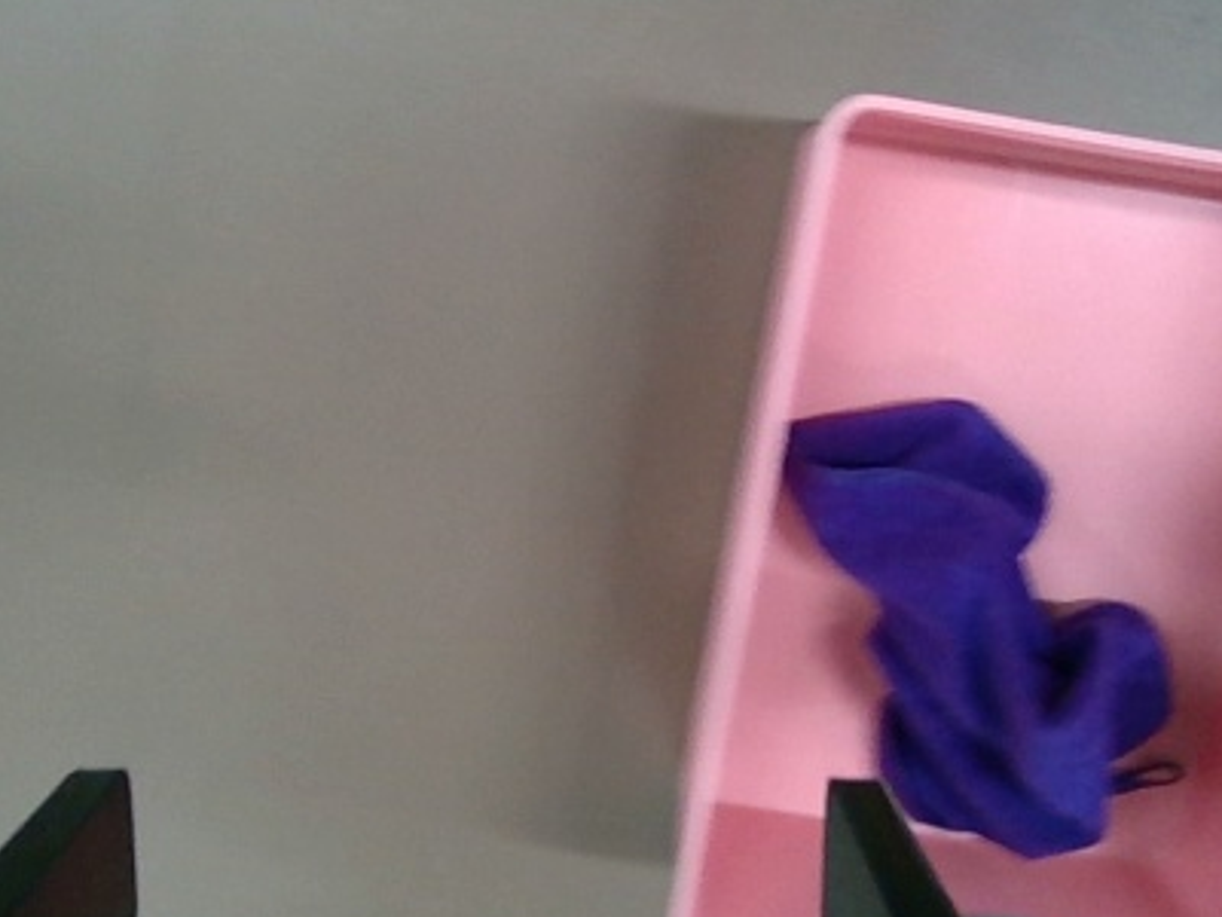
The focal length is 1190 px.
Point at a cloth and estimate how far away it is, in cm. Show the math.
Pixel: (976, 634)
Edges: (919, 402), (1070, 851)
Apparent size = sqrt((1070 - 919)^2 + (851 - 402)^2) = 474 px
Physical size: about 19.5 cm
Depth = focal length * physical size / apparent size = 1190 * 19.5 / 474 = 49.0 cm
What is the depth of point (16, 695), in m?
0.534
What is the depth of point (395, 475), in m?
0.503
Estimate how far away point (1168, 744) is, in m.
0.518
